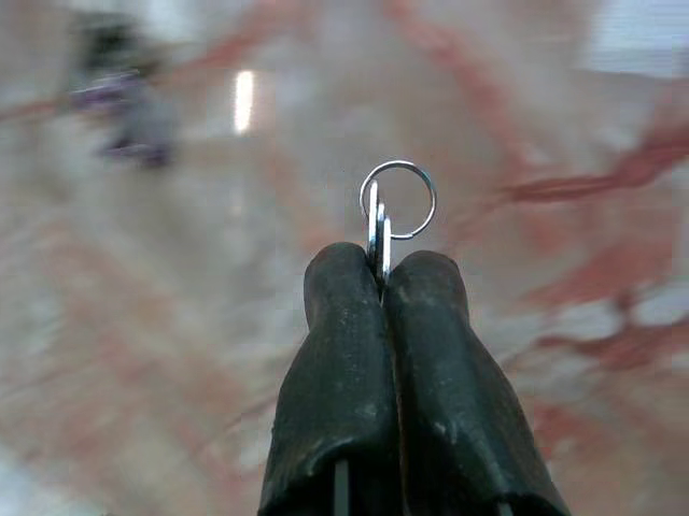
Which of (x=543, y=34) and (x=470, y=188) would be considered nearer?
(x=543, y=34)

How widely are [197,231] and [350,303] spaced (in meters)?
0.229

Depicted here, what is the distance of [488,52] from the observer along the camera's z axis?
172mm

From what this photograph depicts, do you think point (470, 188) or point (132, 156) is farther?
point (132, 156)

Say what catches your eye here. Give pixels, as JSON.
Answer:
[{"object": "keys", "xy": [384, 223]}]

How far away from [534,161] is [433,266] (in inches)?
4.64

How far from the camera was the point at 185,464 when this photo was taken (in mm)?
411

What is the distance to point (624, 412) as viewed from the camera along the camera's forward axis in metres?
0.207

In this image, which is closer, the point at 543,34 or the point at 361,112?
the point at 543,34

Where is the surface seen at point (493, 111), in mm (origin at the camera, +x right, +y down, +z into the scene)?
(60, -61, 180)

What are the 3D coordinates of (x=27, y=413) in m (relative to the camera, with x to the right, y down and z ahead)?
(-0.394, 0.191, 0.534)

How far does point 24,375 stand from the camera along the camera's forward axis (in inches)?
19.38

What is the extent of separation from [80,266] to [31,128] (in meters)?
0.110

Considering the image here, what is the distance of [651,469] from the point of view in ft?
0.698

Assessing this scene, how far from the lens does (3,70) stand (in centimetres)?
29.9

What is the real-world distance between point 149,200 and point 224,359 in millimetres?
124

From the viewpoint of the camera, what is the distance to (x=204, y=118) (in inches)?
9.57

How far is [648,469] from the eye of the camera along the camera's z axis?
21.4 cm
